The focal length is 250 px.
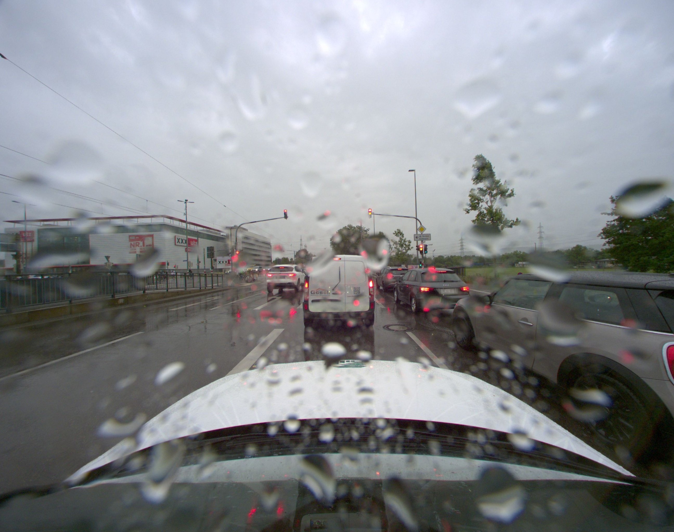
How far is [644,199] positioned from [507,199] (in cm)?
2884

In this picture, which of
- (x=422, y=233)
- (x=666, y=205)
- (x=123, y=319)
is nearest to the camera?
(x=123, y=319)

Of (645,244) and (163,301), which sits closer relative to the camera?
(163,301)

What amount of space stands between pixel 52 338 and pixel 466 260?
24275mm

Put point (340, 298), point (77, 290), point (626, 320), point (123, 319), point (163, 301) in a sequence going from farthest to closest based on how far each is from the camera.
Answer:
point (163, 301) > point (123, 319) > point (77, 290) > point (340, 298) > point (626, 320)

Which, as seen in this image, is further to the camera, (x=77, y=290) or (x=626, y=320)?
(x=77, y=290)

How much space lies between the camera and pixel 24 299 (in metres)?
6.69

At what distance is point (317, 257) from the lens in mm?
6012

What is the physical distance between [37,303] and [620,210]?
156 feet

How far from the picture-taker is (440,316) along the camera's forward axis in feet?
23.7

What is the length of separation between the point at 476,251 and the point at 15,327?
81.7 ft

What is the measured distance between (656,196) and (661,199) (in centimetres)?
474

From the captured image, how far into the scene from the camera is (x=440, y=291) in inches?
288

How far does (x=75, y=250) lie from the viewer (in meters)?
19.2

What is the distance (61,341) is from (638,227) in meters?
46.8

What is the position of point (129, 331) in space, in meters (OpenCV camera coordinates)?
(-8.23, 2.56, 9.76)

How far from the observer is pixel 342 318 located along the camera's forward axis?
5.78 m

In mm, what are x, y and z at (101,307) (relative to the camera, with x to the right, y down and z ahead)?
(-8243, 1465, 8635)

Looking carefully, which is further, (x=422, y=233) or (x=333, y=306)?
(x=422, y=233)

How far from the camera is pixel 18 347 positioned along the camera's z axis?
254 inches

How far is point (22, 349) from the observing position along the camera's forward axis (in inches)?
255

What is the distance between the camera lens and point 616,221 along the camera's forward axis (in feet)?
104

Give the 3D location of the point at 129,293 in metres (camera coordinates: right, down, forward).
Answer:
(-9.03, 1.22, 10.71)
